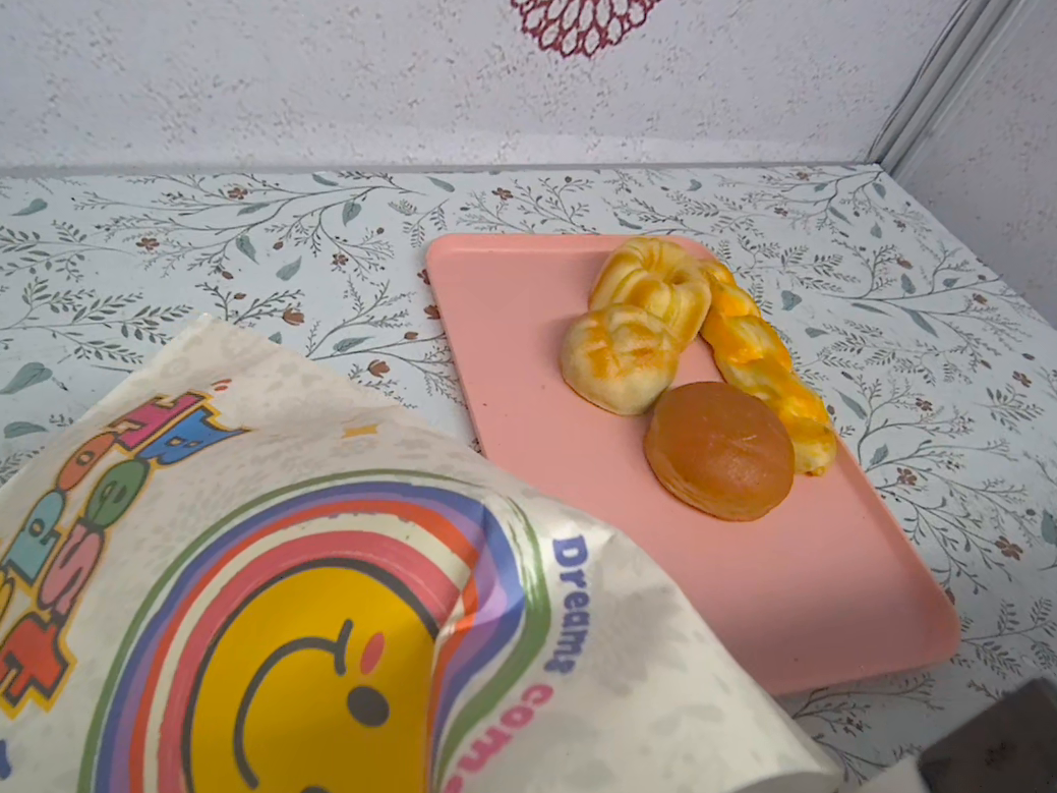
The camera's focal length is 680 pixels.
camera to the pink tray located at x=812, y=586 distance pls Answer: 431mm
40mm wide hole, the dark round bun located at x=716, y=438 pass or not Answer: nope
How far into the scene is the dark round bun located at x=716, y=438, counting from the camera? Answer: 432mm
